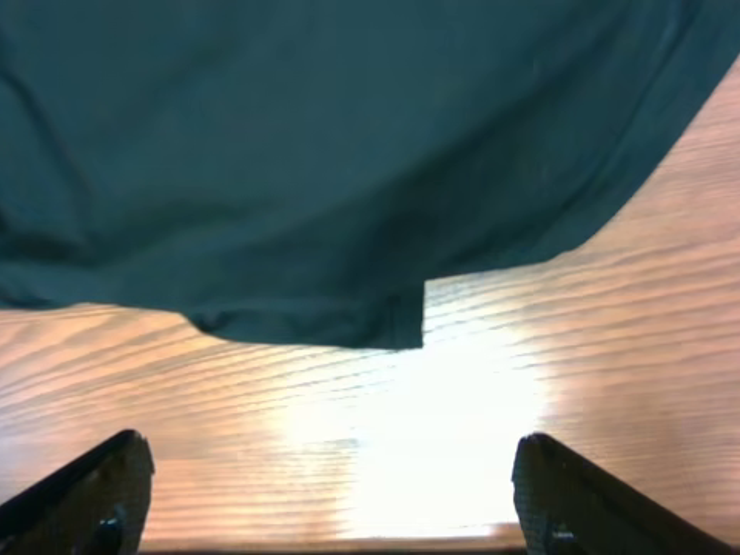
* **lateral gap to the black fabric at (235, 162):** 60 millimeters to the left
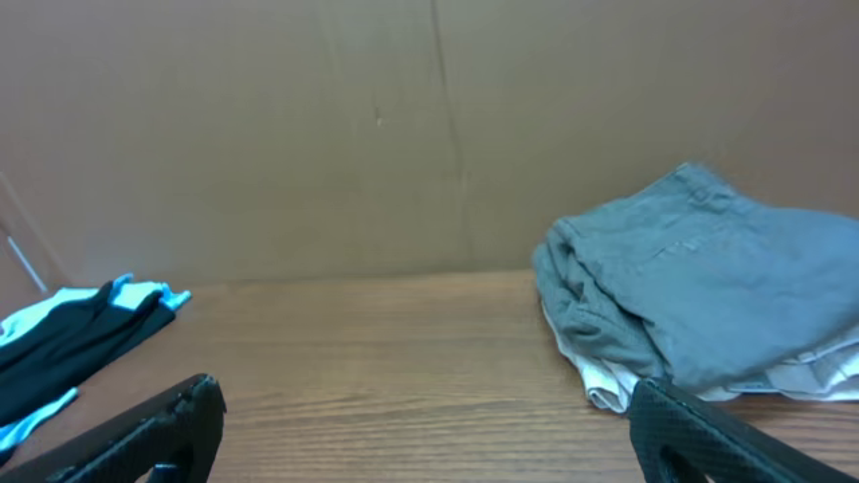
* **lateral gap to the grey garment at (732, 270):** 289 millimeters to the right
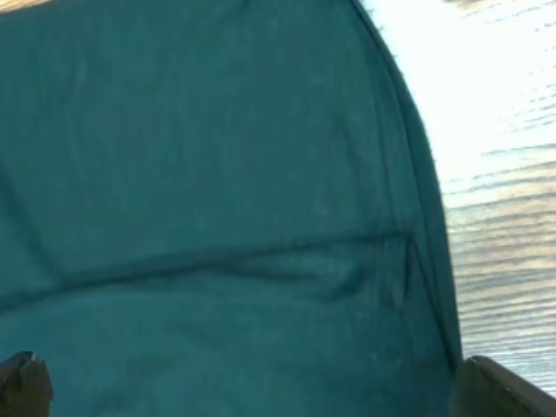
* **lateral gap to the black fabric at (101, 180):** 104 millimeters to the left
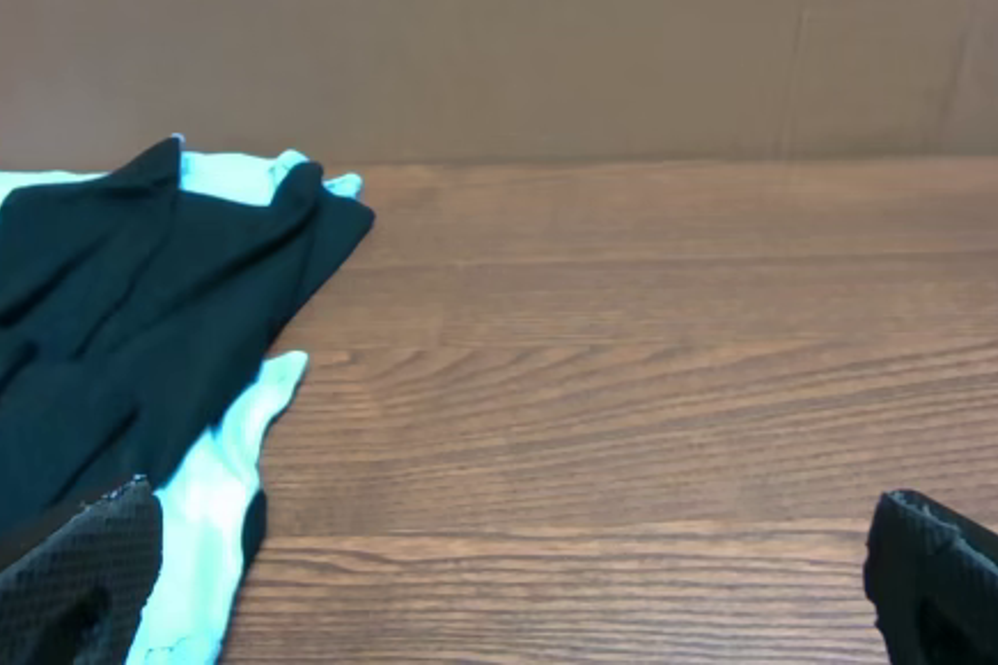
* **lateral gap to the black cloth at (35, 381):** 211 millimeters to the left
